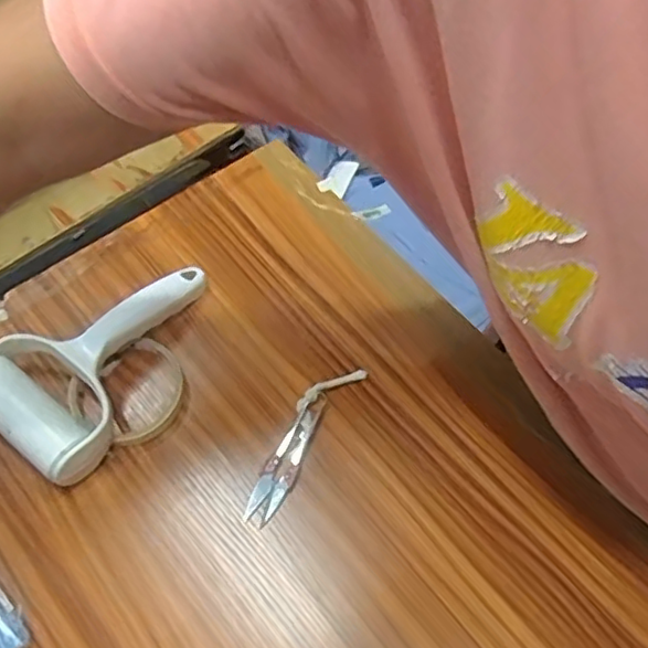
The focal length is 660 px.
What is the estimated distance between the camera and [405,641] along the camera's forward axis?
1.384 ft

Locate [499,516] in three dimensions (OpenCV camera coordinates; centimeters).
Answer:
(12.6, 13.8, 46.5)

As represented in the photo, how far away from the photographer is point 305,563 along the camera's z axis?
44.5 centimetres

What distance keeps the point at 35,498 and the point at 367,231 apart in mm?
340

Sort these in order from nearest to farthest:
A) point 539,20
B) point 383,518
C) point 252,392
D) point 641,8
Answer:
1. point 641,8
2. point 539,20
3. point 383,518
4. point 252,392

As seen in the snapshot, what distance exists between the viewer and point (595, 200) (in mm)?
229

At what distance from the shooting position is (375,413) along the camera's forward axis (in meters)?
0.500

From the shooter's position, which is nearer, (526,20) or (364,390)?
(526,20)

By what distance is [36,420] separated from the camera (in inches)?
18.24

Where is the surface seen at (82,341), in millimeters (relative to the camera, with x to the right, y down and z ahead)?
(-177, 13, 490)

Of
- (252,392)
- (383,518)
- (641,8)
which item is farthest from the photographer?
(252,392)

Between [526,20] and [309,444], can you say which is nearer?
[526,20]

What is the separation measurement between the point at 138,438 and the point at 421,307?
0.244 metres

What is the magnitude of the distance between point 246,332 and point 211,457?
110 millimetres

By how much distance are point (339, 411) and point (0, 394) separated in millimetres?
242

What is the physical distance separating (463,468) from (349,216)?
0.817ft

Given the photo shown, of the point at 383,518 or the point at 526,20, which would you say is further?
the point at 383,518

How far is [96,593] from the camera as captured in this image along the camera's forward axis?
43.2cm

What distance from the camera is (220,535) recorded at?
45.6 centimetres

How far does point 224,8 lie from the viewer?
0.841ft

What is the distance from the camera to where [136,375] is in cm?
52.8

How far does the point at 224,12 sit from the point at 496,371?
348 mm

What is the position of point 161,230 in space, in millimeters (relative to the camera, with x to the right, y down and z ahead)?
(-143, -82, 592)
